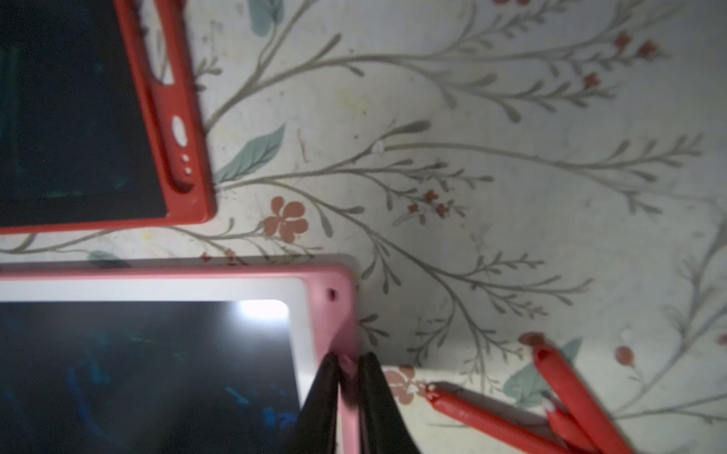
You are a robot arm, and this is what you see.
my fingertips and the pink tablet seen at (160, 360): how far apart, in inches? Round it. 3 inches
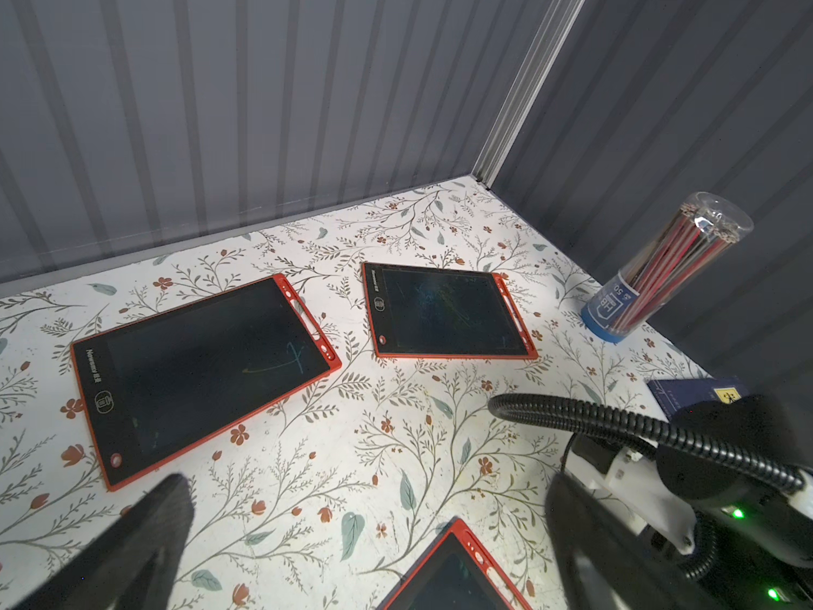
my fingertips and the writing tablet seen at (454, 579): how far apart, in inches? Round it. 11 inches
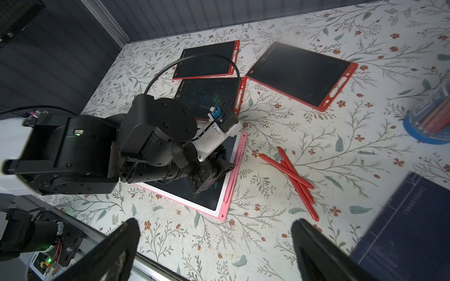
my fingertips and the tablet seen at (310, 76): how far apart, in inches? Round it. 16 inches
